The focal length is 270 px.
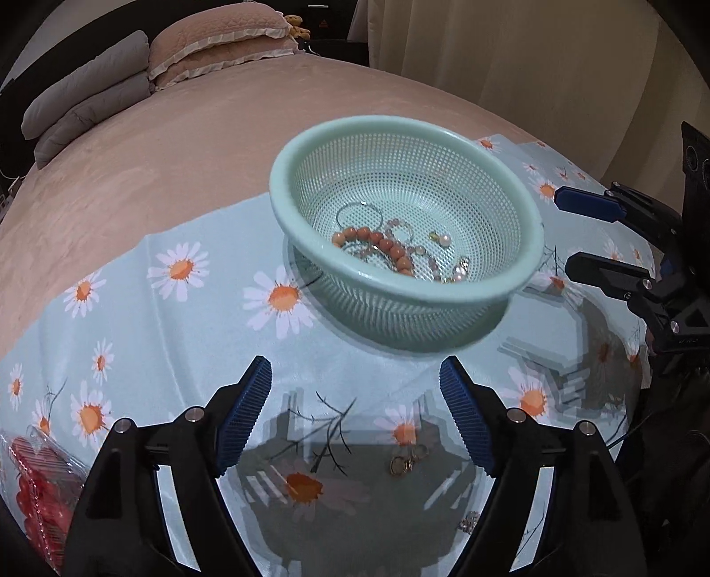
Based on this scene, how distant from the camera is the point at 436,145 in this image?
0.794ft

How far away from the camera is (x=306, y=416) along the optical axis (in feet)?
0.512

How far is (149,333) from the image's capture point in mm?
166

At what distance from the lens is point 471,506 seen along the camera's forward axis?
125 mm

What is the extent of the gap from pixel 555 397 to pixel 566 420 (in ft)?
0.083

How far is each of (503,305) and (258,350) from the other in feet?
0.677

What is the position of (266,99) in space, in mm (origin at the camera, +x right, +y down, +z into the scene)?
(-186, -395, 450)

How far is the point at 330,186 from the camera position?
0.252 m

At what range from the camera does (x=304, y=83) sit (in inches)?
20.80

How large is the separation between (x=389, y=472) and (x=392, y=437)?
0.024 m

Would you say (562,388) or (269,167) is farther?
(269,167)

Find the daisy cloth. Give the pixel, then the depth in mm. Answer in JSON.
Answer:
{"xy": [178, 320], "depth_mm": 175}

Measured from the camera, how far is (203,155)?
30.8cm

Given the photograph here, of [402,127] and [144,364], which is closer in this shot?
[144,364]

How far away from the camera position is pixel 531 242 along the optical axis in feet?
0.529

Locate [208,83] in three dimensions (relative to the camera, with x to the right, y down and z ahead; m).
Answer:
(-0.484, -0.680, 0.615)

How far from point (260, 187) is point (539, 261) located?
26.9 centimetres

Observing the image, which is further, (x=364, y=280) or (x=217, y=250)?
(x=217, y=250)
